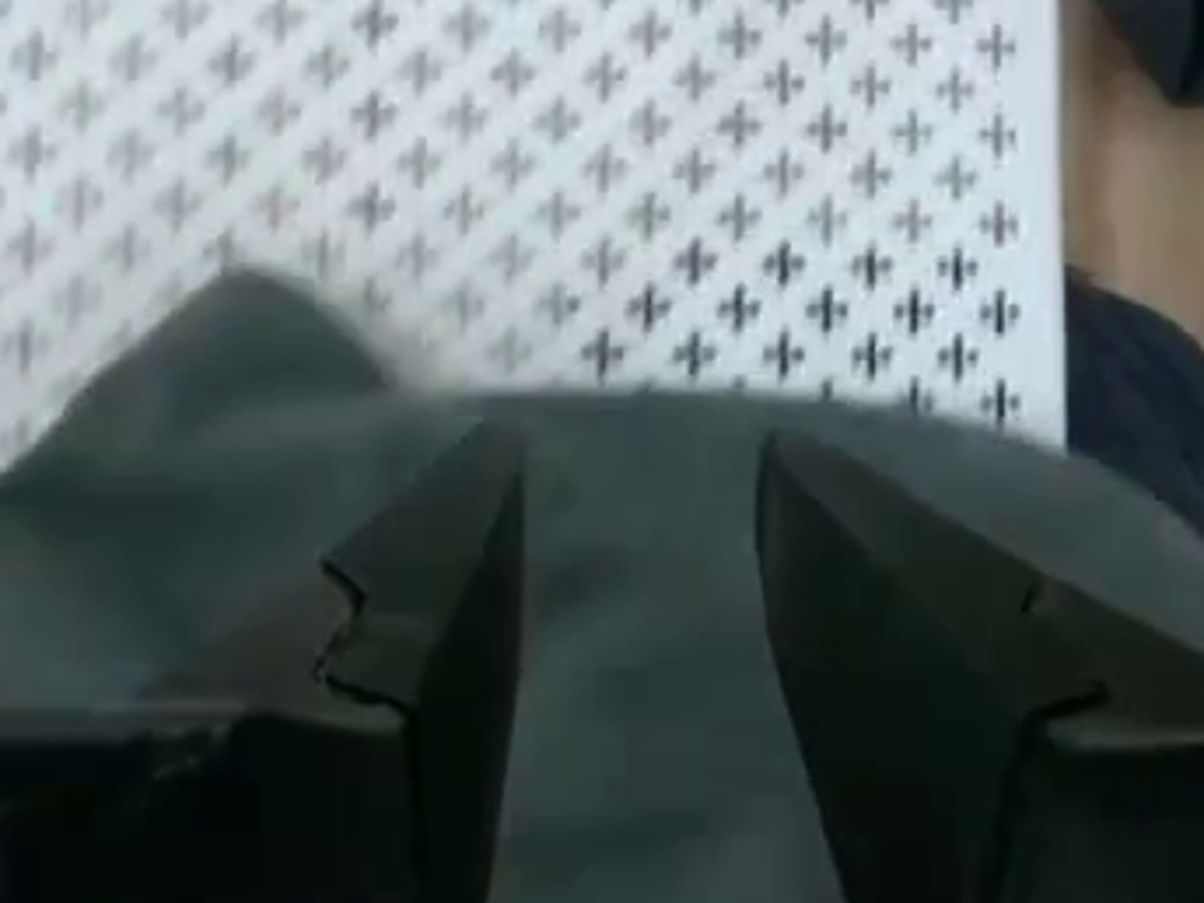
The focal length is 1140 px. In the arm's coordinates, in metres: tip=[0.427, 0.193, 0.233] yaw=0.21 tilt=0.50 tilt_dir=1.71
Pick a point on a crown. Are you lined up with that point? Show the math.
Crown: pixel (631, 586)
Spot straight below the gripper: (590, 486)
Error right in the image ≈ 0.007 m
Error up in the image ≈ -0.017 m
Image right, in the arm's axes = (cos(yaw), sin(yaw)) = (cos(0.21), sin(0.21)) = (0.978, 0.208)
Image up, in the arm's axes = (-sin(yaw), cos(yaw)) = (-0.208, 0.978)
Move = error right · image right + error up · image up = 0.007 · (0.978, 0.208) + (-0.017) · (-0.208, 0.978) = (0.010, -0.015) m
Target = tip + move = (0.427, 0.193) + (0.010, -0.015) = (0.437, 0.178) m
Distance to move = √(0.010² + (-0.015)²) = 0.018 m
Lined up (within 0.02 m)? 0.018 < 0.02, so yes
